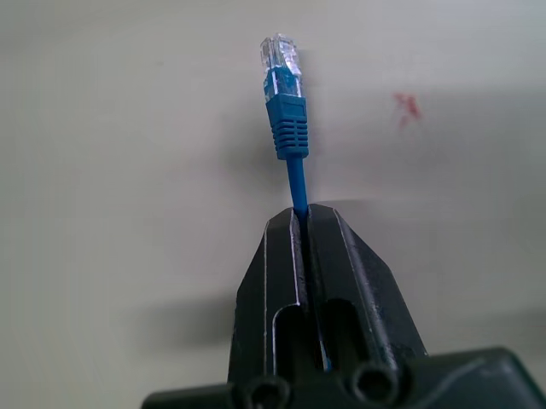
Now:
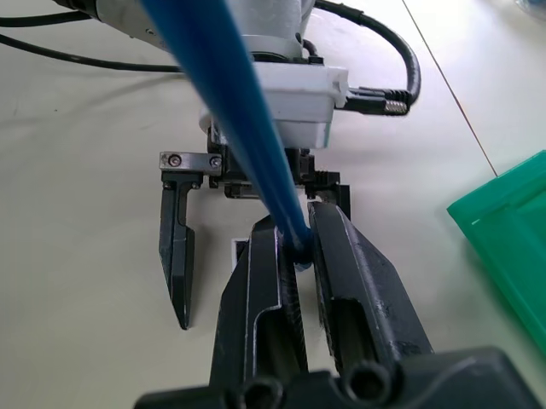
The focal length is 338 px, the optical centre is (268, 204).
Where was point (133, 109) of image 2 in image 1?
out of view
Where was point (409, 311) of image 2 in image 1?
on the gripper
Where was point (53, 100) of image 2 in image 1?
out of view
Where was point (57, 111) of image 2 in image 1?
out of view
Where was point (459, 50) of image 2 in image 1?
out of view
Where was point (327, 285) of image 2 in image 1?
on the gripper
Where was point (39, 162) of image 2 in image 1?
out of view
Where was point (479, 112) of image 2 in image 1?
out of view
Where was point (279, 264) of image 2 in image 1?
on the gripper
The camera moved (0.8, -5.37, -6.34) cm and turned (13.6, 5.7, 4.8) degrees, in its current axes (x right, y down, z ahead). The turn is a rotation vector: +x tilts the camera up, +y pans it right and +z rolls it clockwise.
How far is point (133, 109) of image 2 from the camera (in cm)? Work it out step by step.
In image 1: out of view, so can't triangulate
Estimated depth ≈ 24.3 cm
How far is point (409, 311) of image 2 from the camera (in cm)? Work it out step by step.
In image 1: it moves with the camera, so can't triangulate
Estimated depth ≈ 6.1 cm
